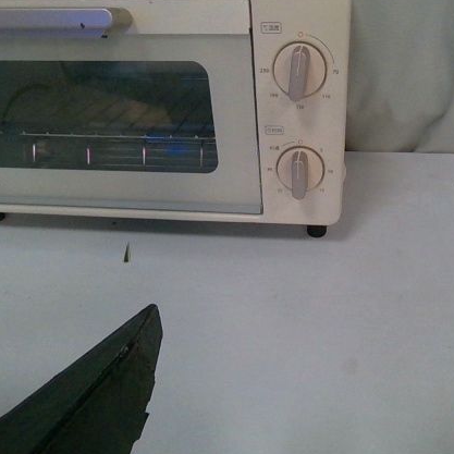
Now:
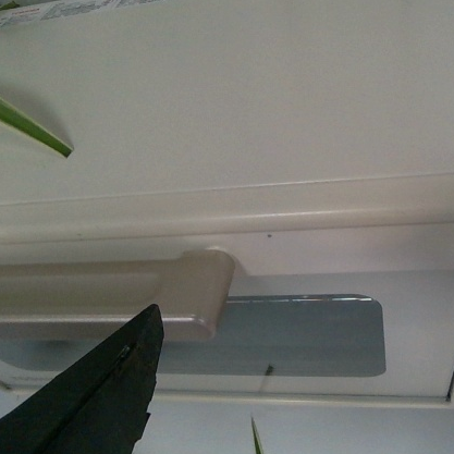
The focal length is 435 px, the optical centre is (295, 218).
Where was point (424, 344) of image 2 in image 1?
[235, 124]
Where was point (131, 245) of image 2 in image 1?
[81, 1]
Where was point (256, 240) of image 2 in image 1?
[143, 3]
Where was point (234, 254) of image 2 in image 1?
[132, 13]
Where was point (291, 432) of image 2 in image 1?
[155, 248]
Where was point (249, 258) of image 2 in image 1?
[139, 18]
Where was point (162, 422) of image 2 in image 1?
[59, 241]
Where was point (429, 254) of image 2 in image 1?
[223, 20]
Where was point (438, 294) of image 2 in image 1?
[234, 63]
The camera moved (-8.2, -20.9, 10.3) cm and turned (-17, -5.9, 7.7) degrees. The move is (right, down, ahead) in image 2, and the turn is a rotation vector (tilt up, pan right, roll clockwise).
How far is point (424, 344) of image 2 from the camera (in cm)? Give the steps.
Same point in image 1: (235, 124)
Lens distortion: small
With the camera's turn undone = (235, 124) rotated by (17, 5.9, -7.7) degrees = (253, -15)
Parallax in y = -15 - 344 = -359 px
Pixels from centre = -15 - 218 = -233 px
Depth = (focal length * move down - pixels from centre * move ahead) / parallax = (435 * (-20.9) - (-233) * 10.3) / (-359) = (-9091.5 - (-2399.9)) / (-359) = -6691.6 / (-359) = 18.6 cm
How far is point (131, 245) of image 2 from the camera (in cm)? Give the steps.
Same point in image 1: (81, 1)
Lens distortion: small
With the camera's turn undone = (81, 1) rotated by (17, 5.9, -7.7) degrees = (56, -139)
Parallax in y = -139 - 245 = -384 px
Pixels from centre = -139 - 218 = -357 px
Depth = (focal length * move down - pixels from centre * move ahead) / parallax = (435 * (-20.9) - (-357) * 10.3) / (-384) = (-9091.5 - (-3677.1)) / (-384) = -5414.4 / (-384) = 14.1 cm
